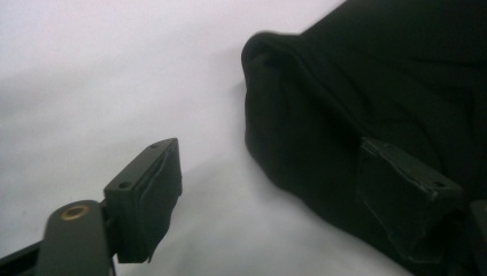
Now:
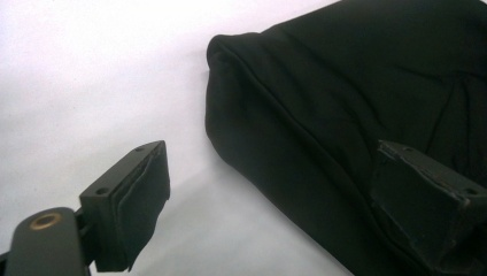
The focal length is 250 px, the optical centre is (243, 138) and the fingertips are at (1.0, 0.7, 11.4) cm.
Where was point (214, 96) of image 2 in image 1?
[253, 100]
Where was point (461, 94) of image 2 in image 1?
out of view
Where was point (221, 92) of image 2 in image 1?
[261, 96]
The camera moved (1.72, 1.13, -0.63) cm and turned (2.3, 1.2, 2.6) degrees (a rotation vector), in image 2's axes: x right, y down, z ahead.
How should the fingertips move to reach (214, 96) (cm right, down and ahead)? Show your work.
Match in image 1: (253, 100)
Lens distortion: small
With the camera's turn undone = (253, 100) rotated by (-2.3, -1.2, -2.6) degrees = (246, 110)
Shift in x = 246 - 214 = 32 px
Pixels from centre = 246 - 243 = 3 px
Depth = (focal length × move right - pixels from centre × move ahead) / shift = (250 × 1.72 - 3 × (-0.63)) / 32 = (430 - (-1.89)) / 32 = 431.89 / 32 = 13.5 cm
Right of the camera = (x - centre x) × depth / focal length = (214 - 243) × 13.5 / 250 = -1.6 cm
Down from the camera = (y - centre y) × depth / focal length = (96 - 138) × 13.5 / 250 = -2.3 cm
From the fingertips = (right, down, depth) - fingertips = (-1.6, -2.3, 13.5) - (1.0, 0.7, 11.4) = (-2.6, -3.0, 2.1) cm
Is that point where the fingertips would close? no
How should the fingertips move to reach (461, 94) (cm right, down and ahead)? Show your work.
Match in image 1: out of view, so can't triangulate
Depth ≈ 17.1 cm
Right of the camera = (x - centre x) × depth / focal length = (461 - 243) × 17.1 / 250 = 14.9 cm
Down from the camera = (y - centre y) × depth / focal length = (94 - 138) × 17.1 / 250 = -3.0 cm
From the fingertips = (right, down, depth) - fingertips = (14.9, -3.0, 17.1) - (1.0, 0.7, 11.4) = (13.9, -3.7, 5.7) cm
Is that point where the fingertips would close? no
